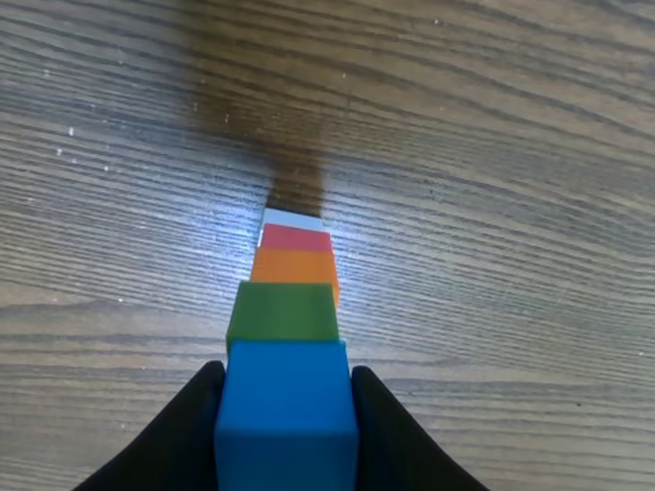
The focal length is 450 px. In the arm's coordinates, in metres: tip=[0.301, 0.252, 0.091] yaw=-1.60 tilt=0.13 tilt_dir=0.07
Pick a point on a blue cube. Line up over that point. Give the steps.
Blue cube: pixel (284, 423)
Where the gripper would land: (285, 387)
Offset right in the image ≈ 0.001 m
Offset up in the image ≈ 0.006 m (measured in the arm's xy plane; from this camera angle, the point appears below the landing spot)
Image right, in the arm's axes = (cos(yaw), sin(yaw)) = (cos(-1.60), sin(-1.60)) = (-0.029, -1.000)
Image up, in the arm's axes = (-sin(yaw), cos(yaw)) = (1.000, -0.029)
Move = offset right * image right + offset up * image up = 0.001 * (-0.029, -1.000) + 0.006 * (1.000, -0.029) = (0.006, -0.001) m
Target = tip + move = (0.301, 0.252) + (0.006, -0.001) = (0.307, 0.251) m
Length of the move = sqrt(0.006^2 + (-0.001)^2) = 0.006 m
Lined up before moving (within 0.02 m)? 0.006 < 0.02, so yes
